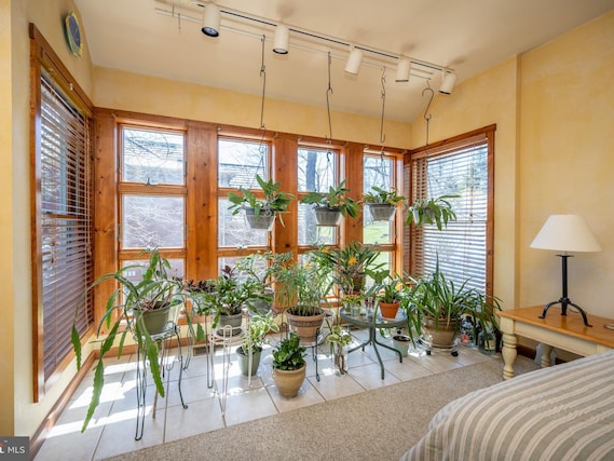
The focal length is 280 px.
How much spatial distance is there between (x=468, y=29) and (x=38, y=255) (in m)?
3.45

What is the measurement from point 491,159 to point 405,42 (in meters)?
1.39

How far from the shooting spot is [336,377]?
89.2 inches

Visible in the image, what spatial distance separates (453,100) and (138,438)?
405cm

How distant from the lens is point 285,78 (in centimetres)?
287

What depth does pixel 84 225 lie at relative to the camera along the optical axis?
7.53ft

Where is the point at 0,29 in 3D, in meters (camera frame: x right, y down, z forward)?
(-1.42, -0.93, 1.26)

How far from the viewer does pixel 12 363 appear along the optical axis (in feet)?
4.27

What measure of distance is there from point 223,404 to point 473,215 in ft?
9.57

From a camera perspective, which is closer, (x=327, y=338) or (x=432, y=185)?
(x=327, y=338)

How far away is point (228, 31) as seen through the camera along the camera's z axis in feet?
7.73

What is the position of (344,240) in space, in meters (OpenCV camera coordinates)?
(0.45, 0.12, 3.42)

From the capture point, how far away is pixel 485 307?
268cm

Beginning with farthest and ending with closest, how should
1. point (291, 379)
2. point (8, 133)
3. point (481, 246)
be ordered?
point (481, 246), point (291, 379), point (8, 133)

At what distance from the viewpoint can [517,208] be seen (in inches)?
106

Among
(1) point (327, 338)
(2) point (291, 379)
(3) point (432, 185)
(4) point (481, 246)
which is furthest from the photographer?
(3) point (432, 185)

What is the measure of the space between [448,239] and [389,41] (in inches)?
84.8

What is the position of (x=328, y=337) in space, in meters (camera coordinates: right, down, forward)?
(0.17, 0.86, 2.28)

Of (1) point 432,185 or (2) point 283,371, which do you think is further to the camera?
(1) point 432,185

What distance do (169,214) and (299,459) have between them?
7.46 feet

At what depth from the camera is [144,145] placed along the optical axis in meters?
2.67

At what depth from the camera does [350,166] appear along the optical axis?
342cm

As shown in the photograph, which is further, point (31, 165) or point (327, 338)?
point (327, 338)
